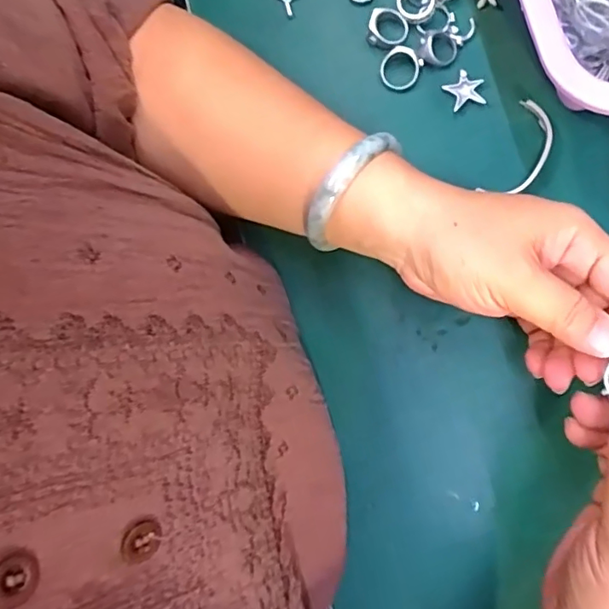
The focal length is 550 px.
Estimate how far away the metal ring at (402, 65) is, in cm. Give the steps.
Edge pixels: (400, 45), (400, 92)
Real size ≈ 2.9 cm
Apparent size = 92 - 45 = 47 px
Depth = focal length · real size / apparent size = 550 · 2.9 / 47 = 33.9 cm
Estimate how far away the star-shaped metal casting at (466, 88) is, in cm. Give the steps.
Edge pixels: (442, 91), (483, 80)
Real size ≈ 2.5 cm
Apparent size = √((483 - 442)² + (91 - 80)²) = 42 px
Depth = focal length · real size / apparent size = 550 · 2.5 / 42 = 32.7 cm
